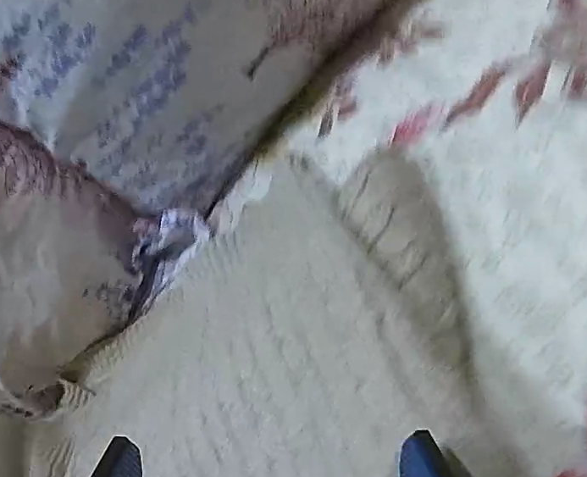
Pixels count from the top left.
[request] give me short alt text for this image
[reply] Cream knitwear laid out on floral bedding, seen from a gripper camera.
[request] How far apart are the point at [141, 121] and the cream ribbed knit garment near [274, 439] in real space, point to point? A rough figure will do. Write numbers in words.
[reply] nineteen centimetres
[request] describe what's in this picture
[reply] A cream knit garment lies on pale bedding with a reddish floral print, next to fabric with blue and reddish flower patterns, and two dark gripper tips show at the bottom edge.
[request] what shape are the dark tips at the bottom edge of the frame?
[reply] rounded at the top
